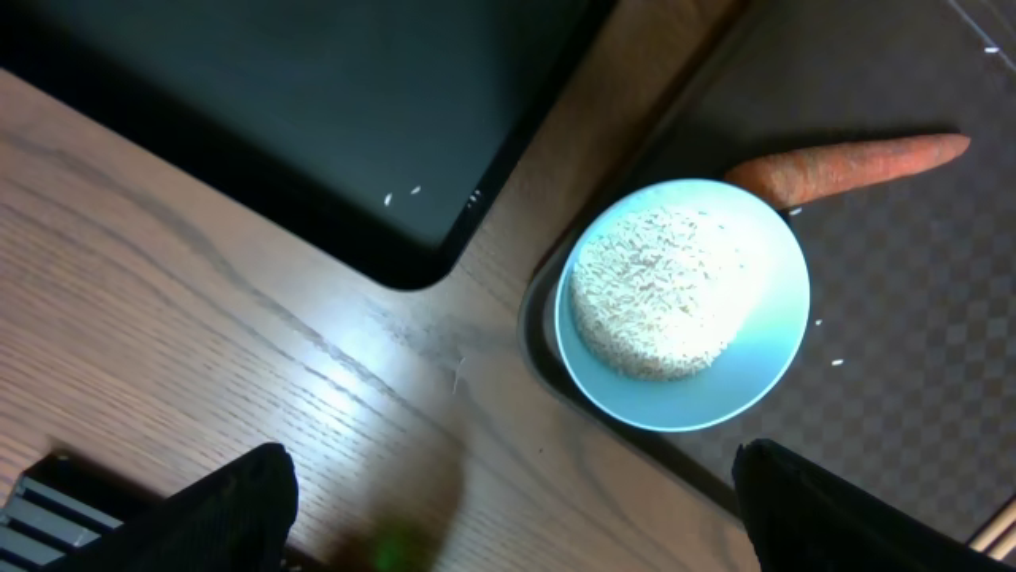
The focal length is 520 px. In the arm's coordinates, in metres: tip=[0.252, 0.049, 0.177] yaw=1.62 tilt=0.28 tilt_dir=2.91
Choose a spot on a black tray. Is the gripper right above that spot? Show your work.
Black tray: pixel (286, 110)
Spot straight below the gripper: (482, 283)
Error right in the picture ~ -0.097 m
Error up in the picture ~ 0.088 m
Picture right, in the arm's axes = (cos(yaw), sin(yaw)) = (cos(1.62), sin(1.62)) = (-0.049, 0.999)
Picture up, in the arm's axes = (-sin(yaw), cos(yaw)) = (-0.999, -0.049)
Move = error right * picture right + error up * picture up = -0.097 * (-0.049, 0.999) + 0.088 * (-0.999, -0.049) = (-0.083, -0.101) m
Goal = tip + move = (0.252, 0.049) + (-0.083, -0.101) = (0.169, -0.052) m
Distance to move = sqrt((-0.083)**2 + (-0.101)**2) = 0.131 m
Lined up (within 0.02 m)? 0.131 >= 0.02, so no
